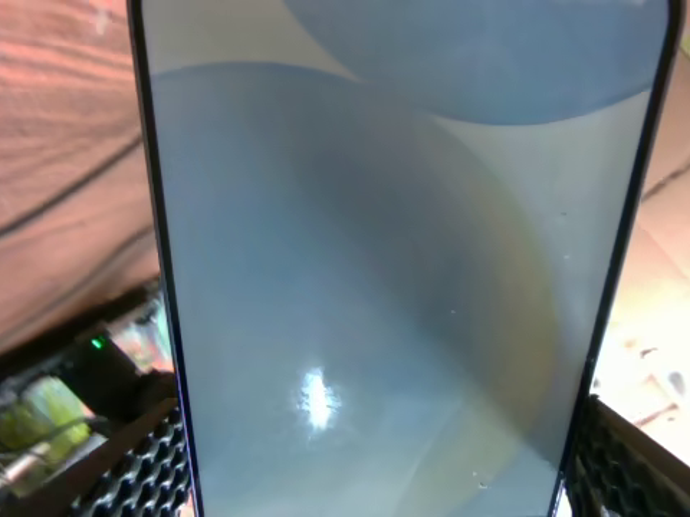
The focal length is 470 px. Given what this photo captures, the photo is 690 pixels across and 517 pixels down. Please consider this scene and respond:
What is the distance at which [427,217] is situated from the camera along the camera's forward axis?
0.071 meters

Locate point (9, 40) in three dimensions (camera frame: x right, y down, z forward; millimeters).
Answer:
(-122, -79, 174)

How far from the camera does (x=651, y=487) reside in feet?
0.222

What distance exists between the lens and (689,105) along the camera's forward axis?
2.506ft

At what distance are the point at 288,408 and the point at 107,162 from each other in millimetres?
266

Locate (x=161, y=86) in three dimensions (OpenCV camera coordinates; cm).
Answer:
(-2.6, -2.4, 6.7)

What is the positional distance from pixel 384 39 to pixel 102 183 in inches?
11.73

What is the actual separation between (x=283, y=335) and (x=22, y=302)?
0.384 m

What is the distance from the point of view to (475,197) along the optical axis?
0.228 ft

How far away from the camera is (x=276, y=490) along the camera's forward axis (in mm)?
92

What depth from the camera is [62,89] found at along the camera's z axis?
21.4cm

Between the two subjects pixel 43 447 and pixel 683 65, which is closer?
pixel 43 447

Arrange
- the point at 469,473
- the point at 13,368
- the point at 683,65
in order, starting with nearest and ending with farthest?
the point at 469,473 < the point at 13,368 < the point at 683,65

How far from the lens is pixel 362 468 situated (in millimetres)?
88

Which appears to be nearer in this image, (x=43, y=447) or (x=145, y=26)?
(x=145, y=26)

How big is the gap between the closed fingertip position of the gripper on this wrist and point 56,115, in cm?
21.6

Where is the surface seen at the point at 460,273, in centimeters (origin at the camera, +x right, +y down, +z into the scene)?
(1.9, 0.2, 7.4)

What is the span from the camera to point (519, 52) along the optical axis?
0.062 m

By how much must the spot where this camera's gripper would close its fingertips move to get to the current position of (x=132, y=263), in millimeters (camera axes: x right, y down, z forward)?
(-228, -28, 411)

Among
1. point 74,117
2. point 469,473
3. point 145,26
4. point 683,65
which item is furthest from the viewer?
point 683,65

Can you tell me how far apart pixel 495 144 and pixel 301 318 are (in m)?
0.041

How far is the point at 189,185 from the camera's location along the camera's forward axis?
72 mm

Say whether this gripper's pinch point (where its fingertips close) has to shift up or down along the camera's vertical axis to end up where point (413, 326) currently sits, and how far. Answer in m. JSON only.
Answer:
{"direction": "up", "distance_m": 0.023}

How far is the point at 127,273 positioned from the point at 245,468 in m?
0.481

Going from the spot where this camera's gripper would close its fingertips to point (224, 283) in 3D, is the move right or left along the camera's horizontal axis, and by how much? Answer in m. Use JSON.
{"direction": "left", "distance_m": 0.023}

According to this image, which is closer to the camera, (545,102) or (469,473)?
(545,102)
